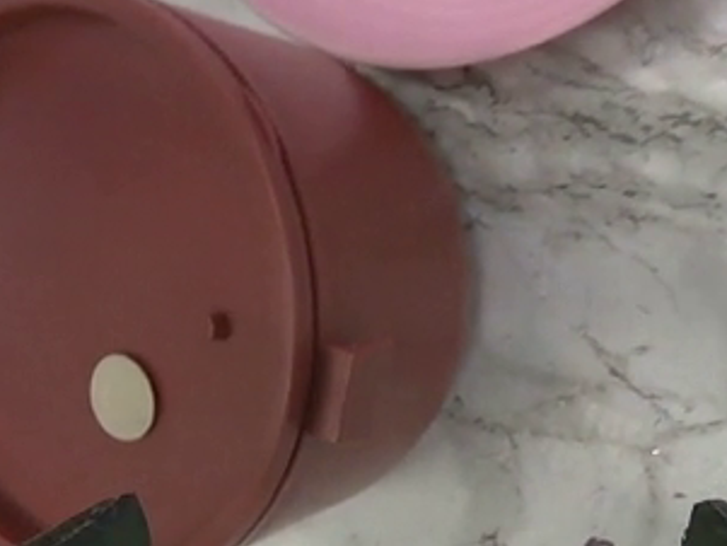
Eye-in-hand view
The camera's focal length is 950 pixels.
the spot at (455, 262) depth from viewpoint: 26.4 centimeters
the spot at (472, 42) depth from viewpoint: 25.8 centimeters
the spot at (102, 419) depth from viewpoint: 23.6 centimeters
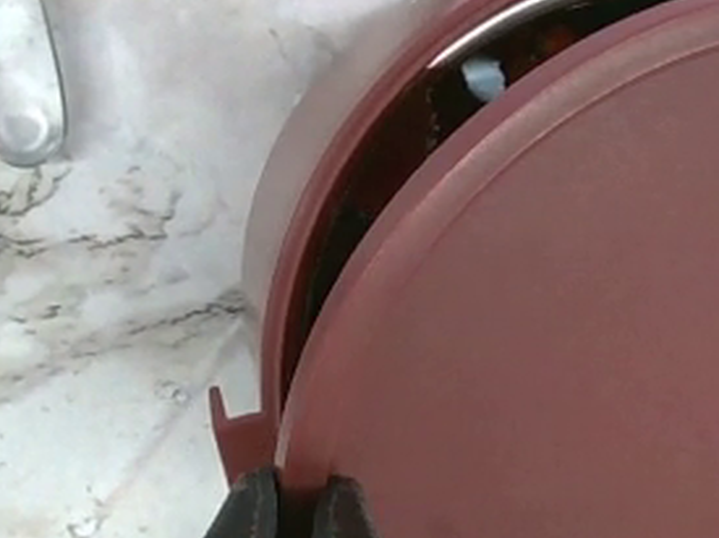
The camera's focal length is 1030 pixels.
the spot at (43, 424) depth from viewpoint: 26.1 centimeters
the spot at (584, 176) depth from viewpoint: 14.3 centimeters
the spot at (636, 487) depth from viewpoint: 16.5 centimeters
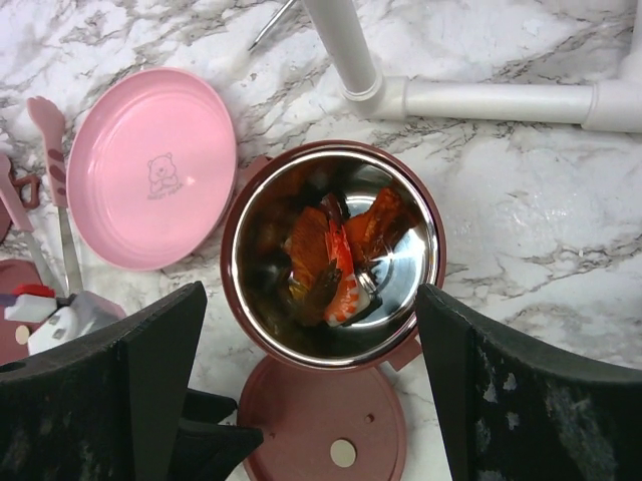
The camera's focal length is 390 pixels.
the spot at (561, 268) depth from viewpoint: 28.5 centimeters
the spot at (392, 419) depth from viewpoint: 30.3 centimeters
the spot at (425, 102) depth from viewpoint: 30.0 centimeters
